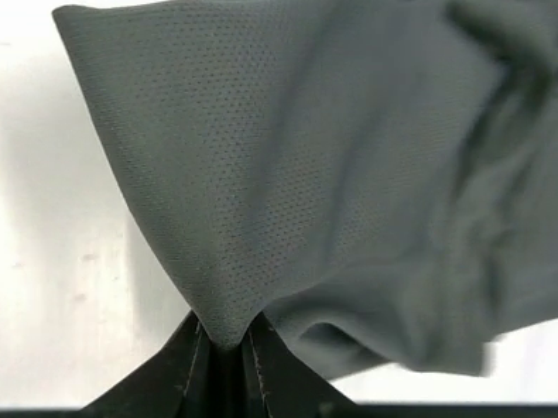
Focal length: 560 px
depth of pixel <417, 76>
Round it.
8 in.
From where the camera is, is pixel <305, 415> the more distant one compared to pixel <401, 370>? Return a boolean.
False
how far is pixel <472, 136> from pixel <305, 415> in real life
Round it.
7 in.
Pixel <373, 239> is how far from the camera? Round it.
8 in.
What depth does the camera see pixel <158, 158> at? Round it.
5 in.
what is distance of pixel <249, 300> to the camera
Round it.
5 in.
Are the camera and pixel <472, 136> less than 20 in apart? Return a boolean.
True
